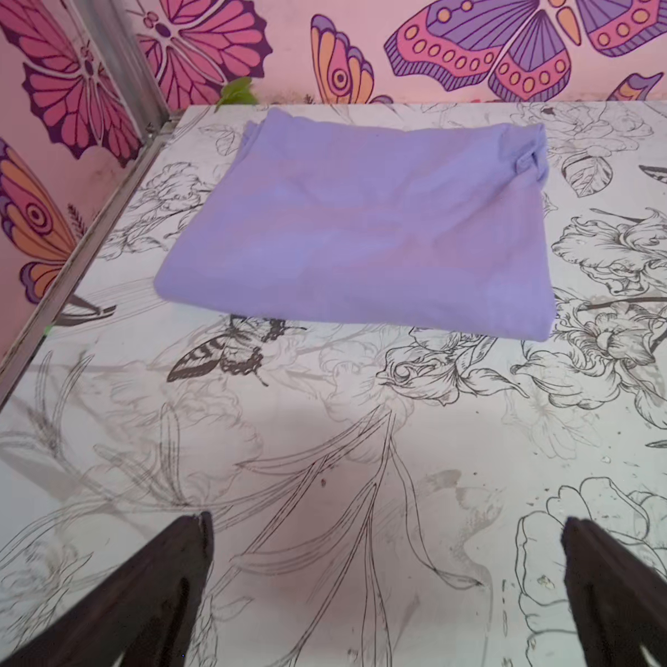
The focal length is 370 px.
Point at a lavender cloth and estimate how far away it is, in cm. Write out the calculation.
Location: (349, 225)
Endpoints: (204, 205), (544, 233)
Apparent span = sqrt((544 - 204)^2 + (233 - 205)^2) = 341 px
True span ≈ 25.5 cm
Distance = focal length * true span / apparent span = 370 * 25.5 / 341 = 27.7 cm
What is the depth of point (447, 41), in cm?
40.4
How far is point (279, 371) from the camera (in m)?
0.248
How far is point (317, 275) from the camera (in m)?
0.254
